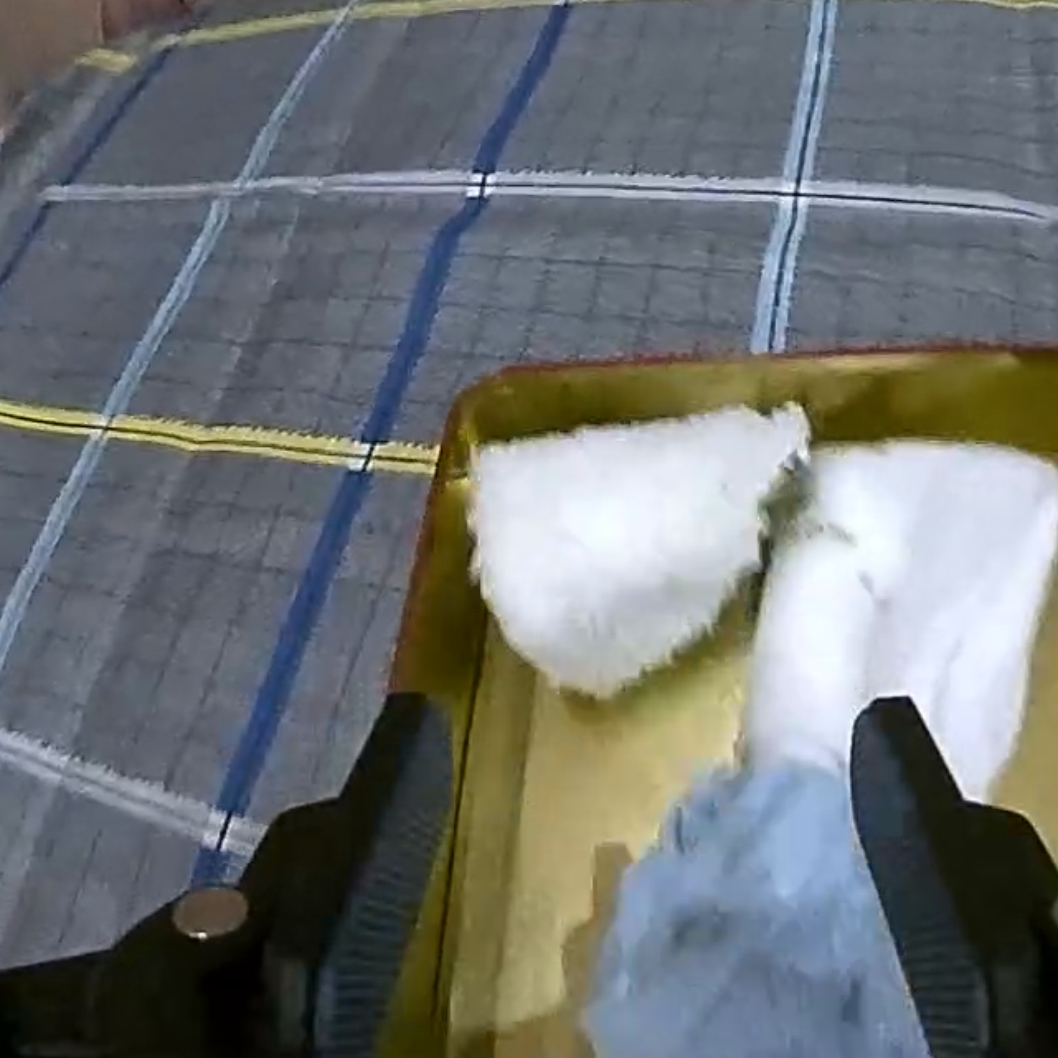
[request] Look at the blue cloth at pixel [765, 987]. Is the plaid cloth at pixel [665, 230] farther from the camera than that, or closer?
[reply] Farther.
[request] Is the white towel at pixel [632, 543] too wide to fit between gripper fingers opened all the way to 9 centimeters? (yes/no)
[reply] No.
[request] Please say which way the blue cloth at pixel [765, 987] must be moved horizontally for it to be centred in this photo.
[reply] Left.
[request] Suppose the white towel at pixel [632, 543] doesn't move. Would the plaid cloth at pixel [665, 230] have to travel farther from the camera or closer to the camera to reach it?
[reply] Closer.
